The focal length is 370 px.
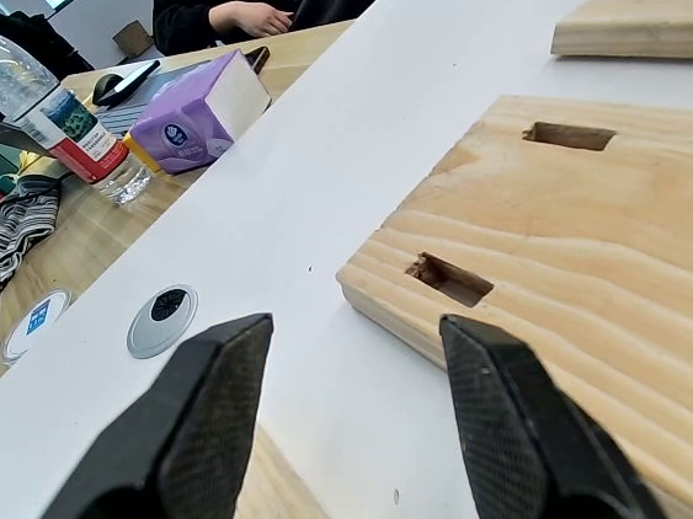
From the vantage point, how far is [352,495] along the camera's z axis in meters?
0.137

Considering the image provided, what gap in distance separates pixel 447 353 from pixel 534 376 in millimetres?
29

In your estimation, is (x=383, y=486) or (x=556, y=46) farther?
(x=556, y=46)

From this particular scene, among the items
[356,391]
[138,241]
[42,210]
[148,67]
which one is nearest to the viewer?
[356,391]

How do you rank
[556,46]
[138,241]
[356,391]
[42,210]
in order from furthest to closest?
[42,210], [138,241], [556,46], [356,391]

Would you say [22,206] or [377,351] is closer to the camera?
[377,351]

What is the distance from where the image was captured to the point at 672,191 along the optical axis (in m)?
0.136

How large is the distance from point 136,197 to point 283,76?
0.795 feet

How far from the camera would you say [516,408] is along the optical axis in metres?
0.059

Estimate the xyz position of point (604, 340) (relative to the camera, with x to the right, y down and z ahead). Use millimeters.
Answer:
(79, 25, 113)

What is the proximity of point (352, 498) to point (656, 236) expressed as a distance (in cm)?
14.3

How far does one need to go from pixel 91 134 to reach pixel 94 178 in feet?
0.171

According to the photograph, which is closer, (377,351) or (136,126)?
(377,351)

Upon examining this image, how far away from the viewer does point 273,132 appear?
0.384m

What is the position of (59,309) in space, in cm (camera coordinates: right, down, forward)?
(-29.1, 5.1, 37.6)

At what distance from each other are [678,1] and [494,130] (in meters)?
0.129

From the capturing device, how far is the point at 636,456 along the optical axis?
0.093 m

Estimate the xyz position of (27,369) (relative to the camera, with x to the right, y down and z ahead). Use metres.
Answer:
(-0.264, 0.091, 0.302)

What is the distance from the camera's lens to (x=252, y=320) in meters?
0.089

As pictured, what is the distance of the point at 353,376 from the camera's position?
0.565 ft

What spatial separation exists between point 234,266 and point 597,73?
0.263 m

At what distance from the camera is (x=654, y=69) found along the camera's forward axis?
219 millimetres

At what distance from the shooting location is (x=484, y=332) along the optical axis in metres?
0.080
